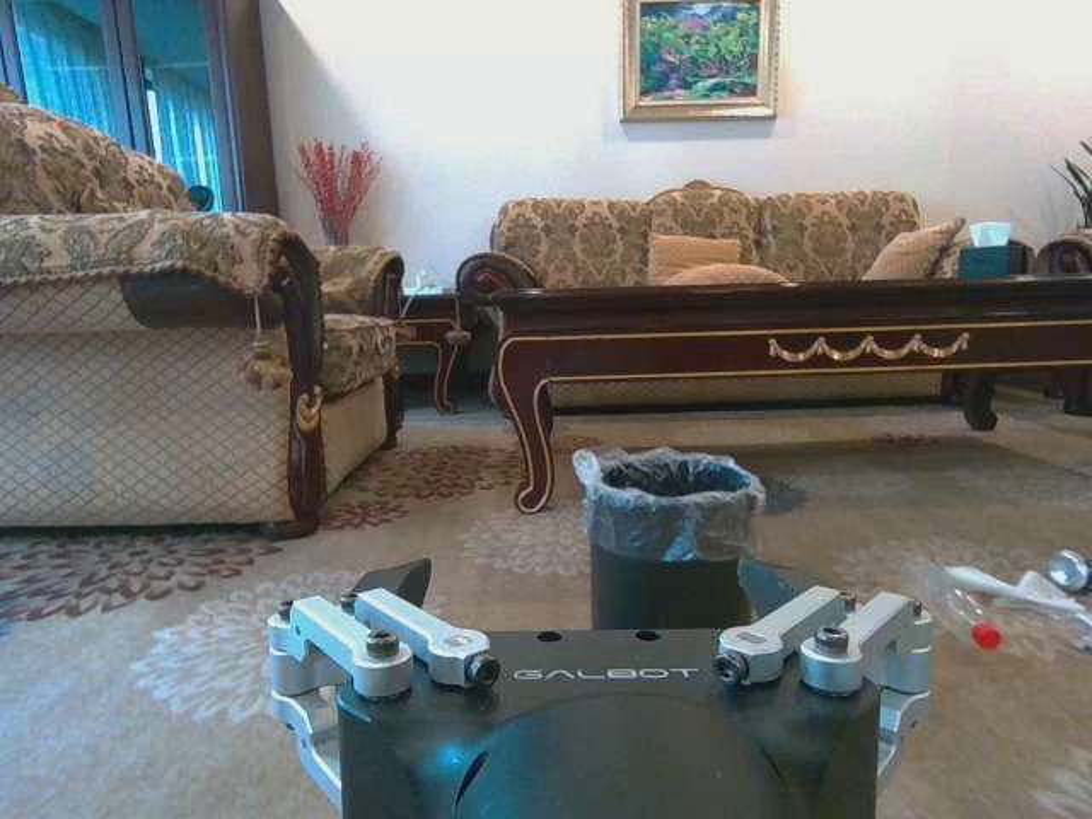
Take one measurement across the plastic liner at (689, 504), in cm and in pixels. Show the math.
True size ≈ 21.7 cm
Opposite edges: (585, 507), (762, 503)
Size in pixels = √((762 - 585)² + (507 - 503)²) = 177 px
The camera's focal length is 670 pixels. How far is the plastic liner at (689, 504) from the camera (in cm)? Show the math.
Distance from the camera = focal length × true size / size in pixels = 670 × 21.7 / 177 = 82.1 cm
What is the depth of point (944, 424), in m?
2.422
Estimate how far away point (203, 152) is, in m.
3.172
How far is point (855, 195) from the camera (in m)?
3.273
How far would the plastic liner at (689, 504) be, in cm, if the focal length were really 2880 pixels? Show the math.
Distance from the camera = focal length × true size / size in pixels = 2880 × 21.7 / 177 = 353.1 cm
